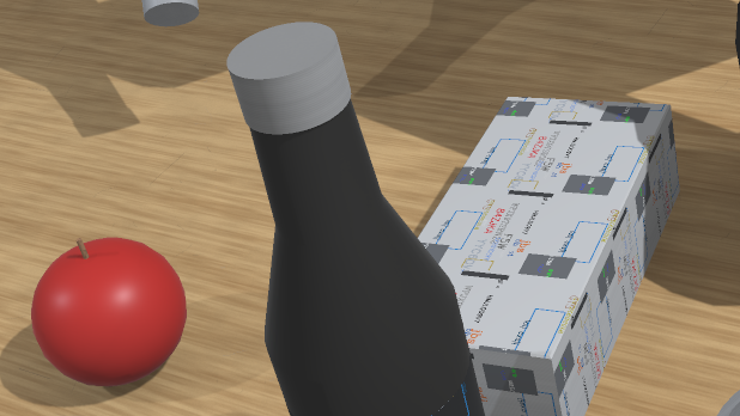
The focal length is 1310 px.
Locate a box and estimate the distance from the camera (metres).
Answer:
(552, 250), 0.545 metres

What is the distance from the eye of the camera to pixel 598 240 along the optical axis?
0.544 meters

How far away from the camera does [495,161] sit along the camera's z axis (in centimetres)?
60.9

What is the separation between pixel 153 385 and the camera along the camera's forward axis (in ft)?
2.017

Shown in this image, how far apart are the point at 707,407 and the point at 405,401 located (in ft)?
0.624

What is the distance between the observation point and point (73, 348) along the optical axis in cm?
58.4

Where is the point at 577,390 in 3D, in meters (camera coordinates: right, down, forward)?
(0.083, 0.073, 0.525)

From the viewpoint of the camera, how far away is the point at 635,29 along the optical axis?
2.579 ft

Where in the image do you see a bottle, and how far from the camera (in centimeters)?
[350,285], 37.0 centimeters

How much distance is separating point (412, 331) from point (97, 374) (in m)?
0.255

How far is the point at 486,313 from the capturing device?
52.2cm

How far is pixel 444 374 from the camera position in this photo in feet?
1.280

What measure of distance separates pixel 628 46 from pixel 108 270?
34.8 cm

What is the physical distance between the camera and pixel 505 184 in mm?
592

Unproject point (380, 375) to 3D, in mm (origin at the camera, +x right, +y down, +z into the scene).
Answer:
(3, 48, 377)

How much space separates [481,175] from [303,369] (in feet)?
0.786
